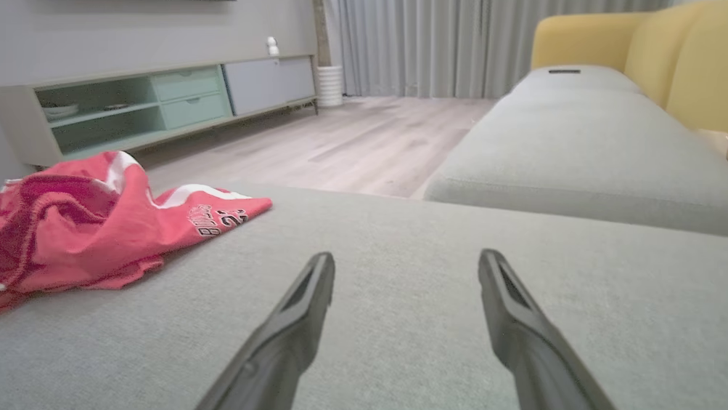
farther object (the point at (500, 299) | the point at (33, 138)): the point at (33, 138)
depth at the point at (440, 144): 2.149 m
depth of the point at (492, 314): 0.086 m
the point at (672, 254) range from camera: 0.288 m
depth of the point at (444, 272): 0.294 m
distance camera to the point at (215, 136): 2.717 m
